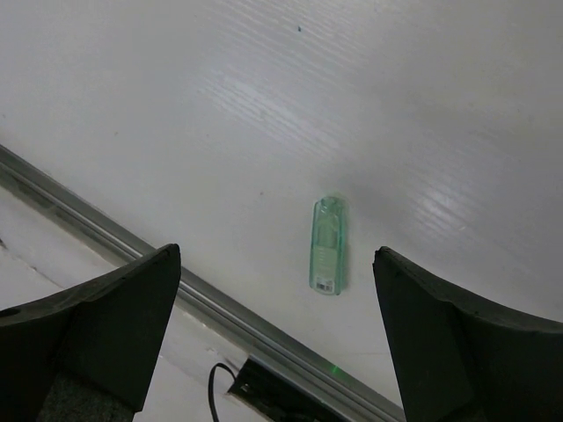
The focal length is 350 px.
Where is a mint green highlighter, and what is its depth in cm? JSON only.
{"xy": [327, 272], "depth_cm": 26.4}
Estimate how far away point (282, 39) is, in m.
0.20
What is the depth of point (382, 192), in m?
0.23
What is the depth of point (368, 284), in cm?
26.9
